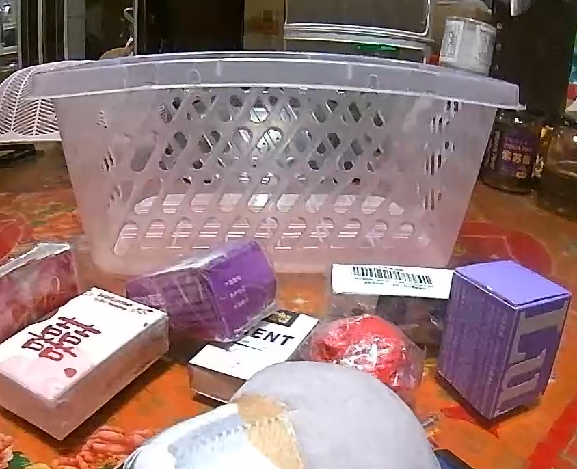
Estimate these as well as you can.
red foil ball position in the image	x=364, y=350
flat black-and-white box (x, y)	x=254, y=346
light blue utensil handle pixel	Not in the image
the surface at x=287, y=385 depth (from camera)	4.7 inches
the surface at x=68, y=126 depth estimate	10.4 inches
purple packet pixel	x=206, y=295
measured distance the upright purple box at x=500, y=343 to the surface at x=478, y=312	0.6 inches
